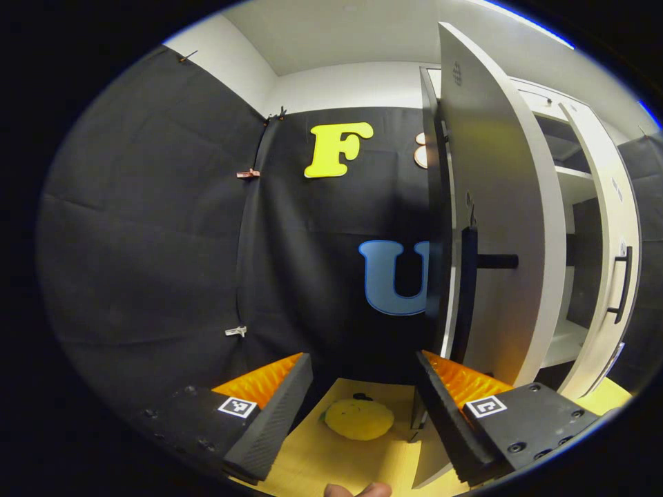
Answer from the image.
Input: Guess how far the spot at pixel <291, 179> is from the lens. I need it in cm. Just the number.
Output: 90.4
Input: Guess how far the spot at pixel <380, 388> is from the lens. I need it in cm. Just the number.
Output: 72.8
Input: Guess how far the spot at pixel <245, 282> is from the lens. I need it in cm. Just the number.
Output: 84.1
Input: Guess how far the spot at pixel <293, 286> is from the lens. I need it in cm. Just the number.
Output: 88.3
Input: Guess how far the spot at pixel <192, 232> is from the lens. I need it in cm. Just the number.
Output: 63.3
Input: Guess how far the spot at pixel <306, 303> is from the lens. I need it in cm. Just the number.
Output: 87.0
